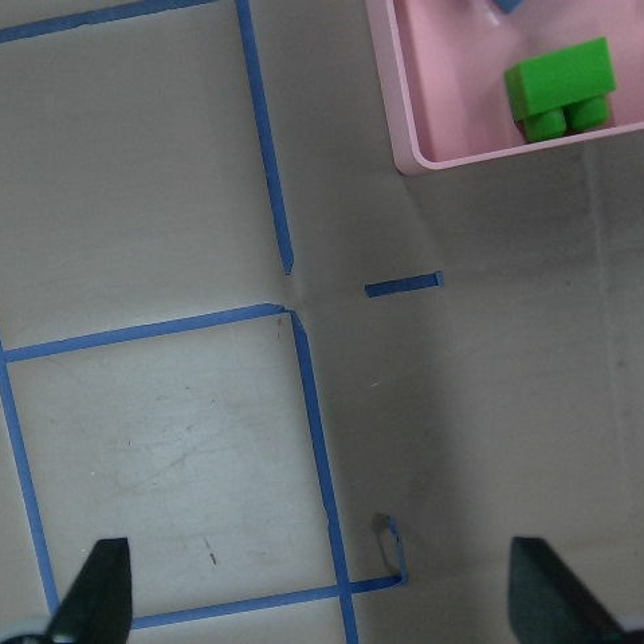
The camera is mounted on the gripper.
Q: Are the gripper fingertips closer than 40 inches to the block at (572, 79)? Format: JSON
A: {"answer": true}
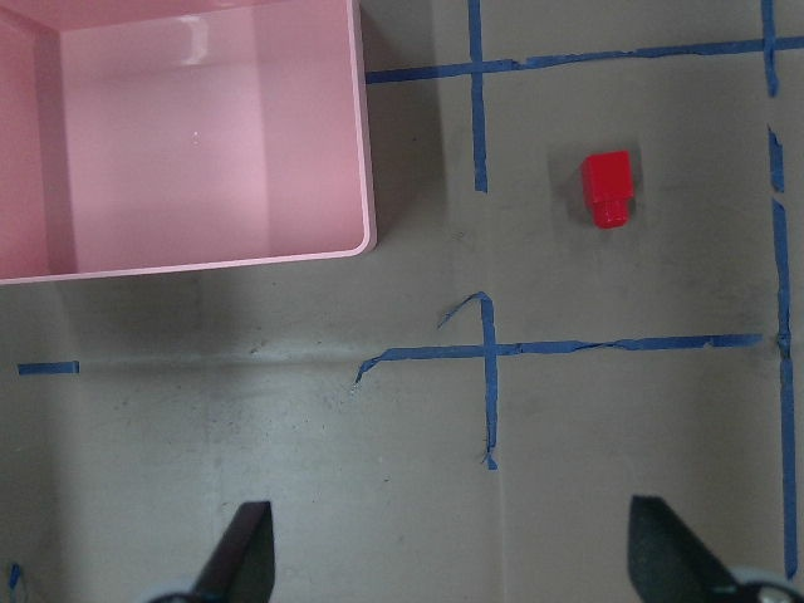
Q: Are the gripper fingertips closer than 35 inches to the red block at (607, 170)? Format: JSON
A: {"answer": true}
